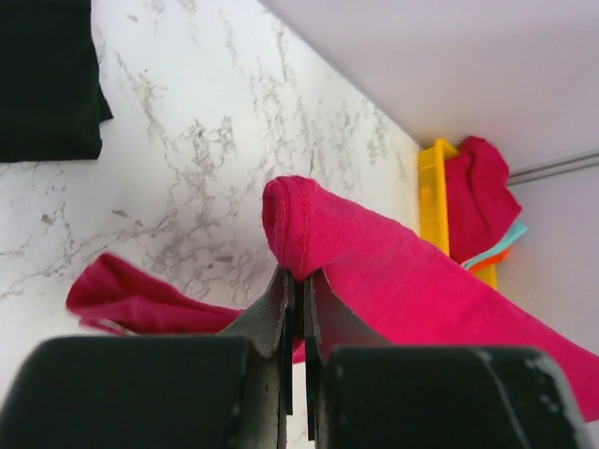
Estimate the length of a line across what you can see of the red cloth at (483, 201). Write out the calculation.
True span ≈ 24.6 cm
Edges: (480, 138), (486, 250)
Span in pixels = sqrt((486 - 480)^2 + (250 - 138)^2) = 112 px
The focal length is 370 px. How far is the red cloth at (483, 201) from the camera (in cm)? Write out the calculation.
Distance from the camera = focal length * true span / span in pixels = 370 * 24.6 / 112 = 81.3 cm
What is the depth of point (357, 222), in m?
0.153
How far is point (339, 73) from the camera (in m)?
0.673
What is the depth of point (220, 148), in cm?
46.2
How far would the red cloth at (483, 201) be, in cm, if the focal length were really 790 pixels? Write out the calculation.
Distance from the camera = focal length * true span / span in pixels = 790 * 24.6 / 112 = 173.5 cm
